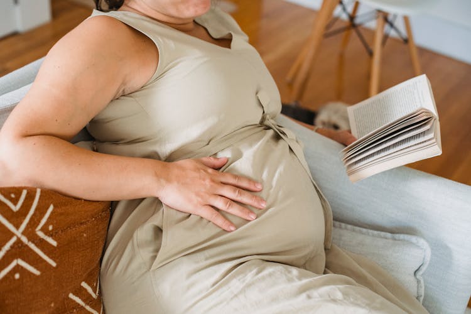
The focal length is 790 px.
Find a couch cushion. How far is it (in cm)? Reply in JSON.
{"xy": [389, 253], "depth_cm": 145.3}
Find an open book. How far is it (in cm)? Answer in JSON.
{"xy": [392, 129], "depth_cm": 135.7}
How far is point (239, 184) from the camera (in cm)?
134.1
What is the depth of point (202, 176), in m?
1.319
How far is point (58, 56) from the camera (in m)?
1.224
